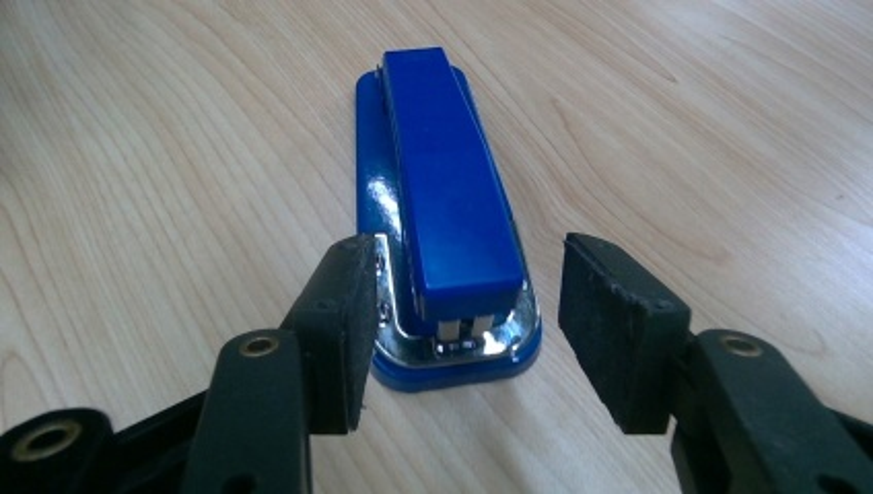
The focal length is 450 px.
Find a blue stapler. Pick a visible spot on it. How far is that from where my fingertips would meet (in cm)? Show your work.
Where the fingertips would meet: pixel (470, 281), depth ≈ 11.2 cm
Blue stapler: pixel (460, 334), depth ≈ 13.2 cm
Forward = object depth - fingertip depth = 13.2 - 11.2 = 2.0 cm
Right of the fingertips ≈ -0.2 cm
Down from the fingertips ≈ 1.7 cm
Straight-line distance = √(forward² + right² + down²) = √(2.0² + (-0.2)² + 1.7²) = 2.6 cm
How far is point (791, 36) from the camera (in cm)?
22.4
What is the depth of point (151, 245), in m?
0.164
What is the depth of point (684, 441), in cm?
6.9
